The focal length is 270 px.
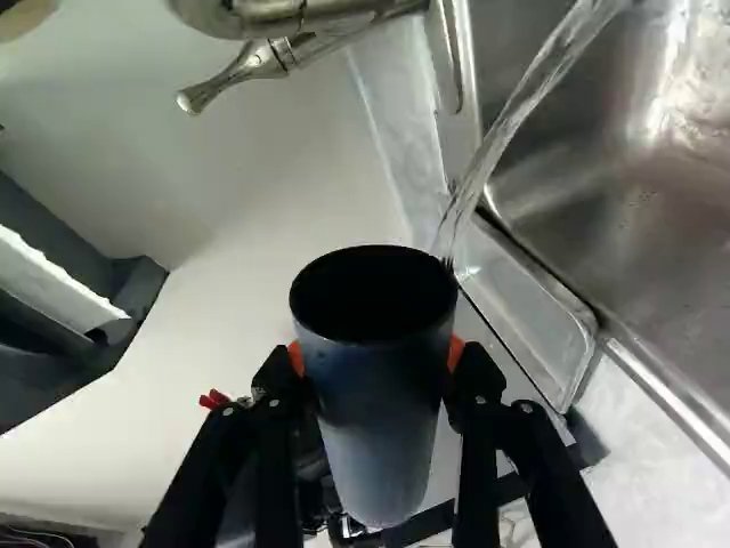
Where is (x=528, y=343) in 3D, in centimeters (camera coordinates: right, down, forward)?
(25.2, 9.7, 44.8)

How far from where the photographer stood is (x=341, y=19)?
0.780 feet

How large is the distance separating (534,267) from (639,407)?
164mm

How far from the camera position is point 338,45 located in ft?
0.892

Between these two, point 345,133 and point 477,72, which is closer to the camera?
point 477,72

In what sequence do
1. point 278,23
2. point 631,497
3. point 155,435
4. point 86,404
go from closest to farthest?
1. point 278,23
2. point 631,497
3. point 86,404
4. point 155,435

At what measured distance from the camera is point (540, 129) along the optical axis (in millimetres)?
327

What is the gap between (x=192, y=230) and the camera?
1.505ft

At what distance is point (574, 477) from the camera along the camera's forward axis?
0.091 m

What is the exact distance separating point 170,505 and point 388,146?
459 millimetres

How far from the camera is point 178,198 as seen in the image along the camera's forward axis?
423 millimetres

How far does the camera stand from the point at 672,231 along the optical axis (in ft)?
0.900

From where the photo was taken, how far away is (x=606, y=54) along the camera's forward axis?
28.1cm

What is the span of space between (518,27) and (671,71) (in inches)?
6.91

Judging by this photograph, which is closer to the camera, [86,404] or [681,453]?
[681,453]

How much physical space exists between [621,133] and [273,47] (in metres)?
0.409

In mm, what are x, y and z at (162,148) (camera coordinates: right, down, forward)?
(-300, -190, 379)

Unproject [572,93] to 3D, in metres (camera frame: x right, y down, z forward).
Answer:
(0.224, -0.218, 0.305)

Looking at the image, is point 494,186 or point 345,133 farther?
point 345,133

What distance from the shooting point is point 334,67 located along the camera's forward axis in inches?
14.65

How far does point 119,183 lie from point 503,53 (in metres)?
0.524

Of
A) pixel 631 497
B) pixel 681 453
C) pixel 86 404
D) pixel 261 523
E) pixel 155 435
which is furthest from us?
pixel 155 435

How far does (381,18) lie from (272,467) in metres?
0.366
